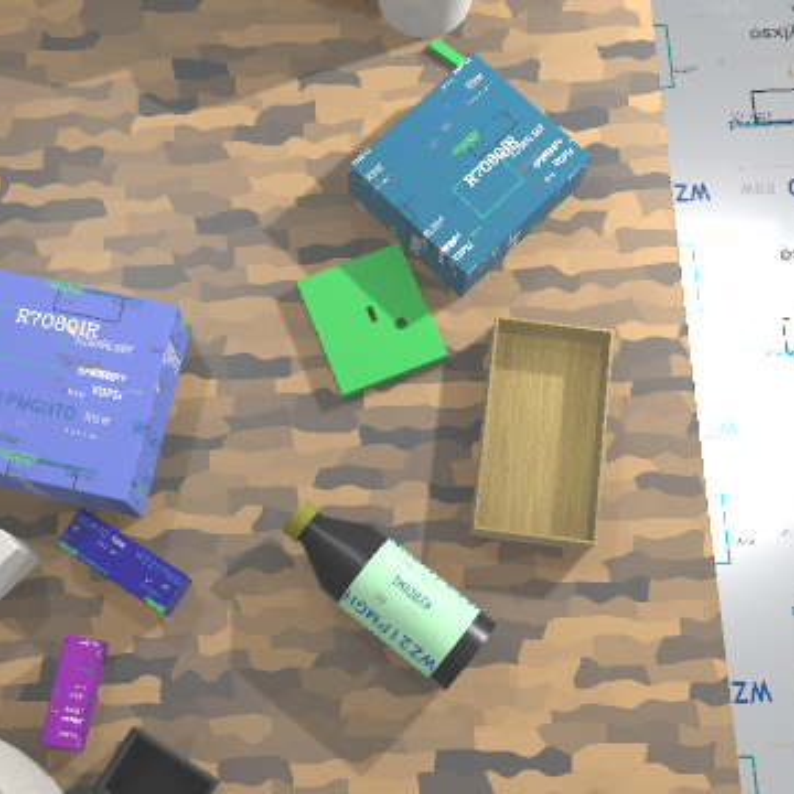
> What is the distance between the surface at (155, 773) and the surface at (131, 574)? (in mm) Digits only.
145
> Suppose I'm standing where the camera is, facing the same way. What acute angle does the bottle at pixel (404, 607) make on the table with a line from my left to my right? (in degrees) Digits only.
38
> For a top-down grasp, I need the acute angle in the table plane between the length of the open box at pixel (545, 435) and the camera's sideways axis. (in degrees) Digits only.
83
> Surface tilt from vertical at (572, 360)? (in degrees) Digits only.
90
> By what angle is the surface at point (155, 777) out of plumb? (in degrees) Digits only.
90
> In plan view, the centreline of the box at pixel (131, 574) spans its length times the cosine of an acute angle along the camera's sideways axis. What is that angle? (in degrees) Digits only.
31
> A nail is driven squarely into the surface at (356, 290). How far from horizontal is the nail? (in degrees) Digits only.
90
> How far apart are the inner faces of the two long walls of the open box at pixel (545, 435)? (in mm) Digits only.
86
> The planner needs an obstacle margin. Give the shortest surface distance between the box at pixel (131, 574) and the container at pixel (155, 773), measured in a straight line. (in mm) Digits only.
82
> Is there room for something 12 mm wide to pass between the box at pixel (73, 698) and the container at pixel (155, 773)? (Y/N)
Y
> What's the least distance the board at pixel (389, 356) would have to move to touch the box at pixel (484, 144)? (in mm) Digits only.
5
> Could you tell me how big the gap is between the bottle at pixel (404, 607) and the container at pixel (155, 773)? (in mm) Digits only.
151
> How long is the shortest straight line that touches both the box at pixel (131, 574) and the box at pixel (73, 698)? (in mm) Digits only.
40
